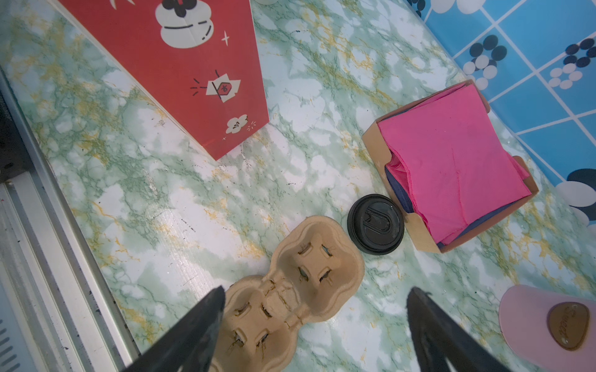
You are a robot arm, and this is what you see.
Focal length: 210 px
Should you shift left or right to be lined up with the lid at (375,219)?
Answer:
Right.
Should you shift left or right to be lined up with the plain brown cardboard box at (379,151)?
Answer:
Right.
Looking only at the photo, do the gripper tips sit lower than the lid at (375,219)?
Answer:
Yes.
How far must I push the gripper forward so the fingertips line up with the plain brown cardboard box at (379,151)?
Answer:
26.5 centimetres.
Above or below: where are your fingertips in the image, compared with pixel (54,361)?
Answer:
Above.
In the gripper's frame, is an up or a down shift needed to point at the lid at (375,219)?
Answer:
Down.
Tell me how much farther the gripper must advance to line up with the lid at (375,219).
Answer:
20.9 centimetres.
